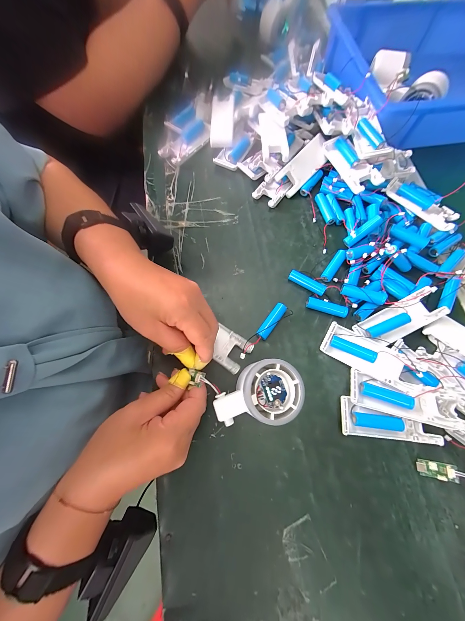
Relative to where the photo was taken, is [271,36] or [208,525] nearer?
[208,525]

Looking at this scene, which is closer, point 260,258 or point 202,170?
point 260,258

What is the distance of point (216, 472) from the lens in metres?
0.233

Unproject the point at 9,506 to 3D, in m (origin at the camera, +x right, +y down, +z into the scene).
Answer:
(-0.153, 0.134, 0.161)

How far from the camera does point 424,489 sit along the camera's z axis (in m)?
0.219

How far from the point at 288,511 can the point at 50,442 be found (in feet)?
0.747

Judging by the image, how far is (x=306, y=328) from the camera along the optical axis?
0.911 feet

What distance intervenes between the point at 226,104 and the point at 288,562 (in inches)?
24.65

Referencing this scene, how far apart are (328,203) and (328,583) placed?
0.440 m

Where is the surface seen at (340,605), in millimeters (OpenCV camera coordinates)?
(99, 265, 195)

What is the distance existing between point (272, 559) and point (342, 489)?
93 mm

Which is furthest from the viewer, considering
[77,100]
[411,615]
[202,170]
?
[77,100]

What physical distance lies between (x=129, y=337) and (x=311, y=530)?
0.945 feet

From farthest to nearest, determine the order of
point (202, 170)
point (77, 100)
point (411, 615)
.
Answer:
point (77, 100) → point (202, 170) → point (411, 615)

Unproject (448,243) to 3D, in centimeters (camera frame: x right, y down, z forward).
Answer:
(30.4, -9.5, 28.9)

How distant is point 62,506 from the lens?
0.574 feet

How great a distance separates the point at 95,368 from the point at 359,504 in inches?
11.94

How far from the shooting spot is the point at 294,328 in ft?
0.910

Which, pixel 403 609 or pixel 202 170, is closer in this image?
pixel 403 609

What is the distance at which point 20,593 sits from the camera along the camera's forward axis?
0.166 metres

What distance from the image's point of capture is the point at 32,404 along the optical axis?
0.188 meters

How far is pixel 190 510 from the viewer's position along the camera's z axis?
0.222m

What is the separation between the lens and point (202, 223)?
0.332m
